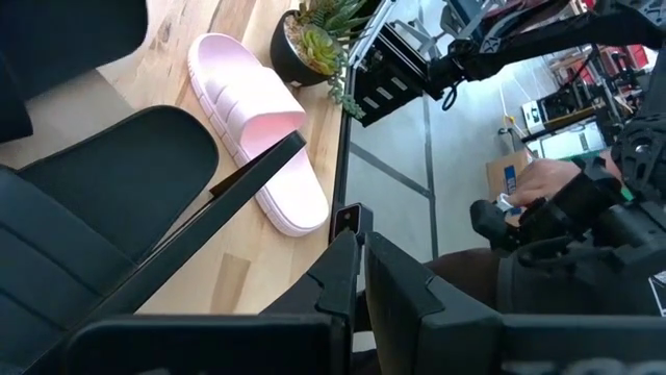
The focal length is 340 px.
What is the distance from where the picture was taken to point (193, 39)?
0.398 m

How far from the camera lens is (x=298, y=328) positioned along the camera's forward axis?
33 mm

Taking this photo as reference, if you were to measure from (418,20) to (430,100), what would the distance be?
33.36 inches

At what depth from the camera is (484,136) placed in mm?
3409

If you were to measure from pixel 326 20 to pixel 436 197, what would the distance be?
206.5 cm

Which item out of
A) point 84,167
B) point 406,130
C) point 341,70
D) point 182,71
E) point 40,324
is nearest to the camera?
point 40,324

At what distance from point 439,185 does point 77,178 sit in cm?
243.0

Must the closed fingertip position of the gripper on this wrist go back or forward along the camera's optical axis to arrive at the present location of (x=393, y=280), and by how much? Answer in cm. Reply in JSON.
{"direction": "back", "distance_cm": 3.9}

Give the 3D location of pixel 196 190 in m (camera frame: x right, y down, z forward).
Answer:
(-0.108, -0.001, 0.261)

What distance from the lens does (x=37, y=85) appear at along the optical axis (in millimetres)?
223

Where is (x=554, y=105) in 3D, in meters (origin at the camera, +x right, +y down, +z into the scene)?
(2.835, -1.100, 4.328)

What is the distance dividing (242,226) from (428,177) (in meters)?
2.155

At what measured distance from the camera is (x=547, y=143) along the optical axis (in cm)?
387.7

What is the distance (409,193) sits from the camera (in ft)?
7.066

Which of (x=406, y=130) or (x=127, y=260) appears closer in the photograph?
(x=127, y=260)

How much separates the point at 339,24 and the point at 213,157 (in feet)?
0.942

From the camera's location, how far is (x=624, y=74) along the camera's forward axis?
135.68 inches

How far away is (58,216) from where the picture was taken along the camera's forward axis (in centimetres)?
17.9

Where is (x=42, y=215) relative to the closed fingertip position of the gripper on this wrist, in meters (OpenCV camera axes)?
(-0.164, -0.006, 0.066)

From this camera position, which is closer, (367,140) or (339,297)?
(339,297)

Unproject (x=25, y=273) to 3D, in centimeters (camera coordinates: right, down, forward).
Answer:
(-15.7, 4.2, 16.9)

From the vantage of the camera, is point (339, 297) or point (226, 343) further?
point (339, 297)

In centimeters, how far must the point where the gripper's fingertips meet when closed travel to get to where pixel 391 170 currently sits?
203.0

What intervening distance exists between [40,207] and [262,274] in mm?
216

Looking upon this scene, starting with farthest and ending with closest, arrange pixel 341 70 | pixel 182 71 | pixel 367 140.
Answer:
pixel 367 140, pixel 341 70, pixel 182 71

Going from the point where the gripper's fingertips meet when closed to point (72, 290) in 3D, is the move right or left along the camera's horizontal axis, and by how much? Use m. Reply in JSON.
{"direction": "left", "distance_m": 0.150}

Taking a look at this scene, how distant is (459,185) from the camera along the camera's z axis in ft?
8.738
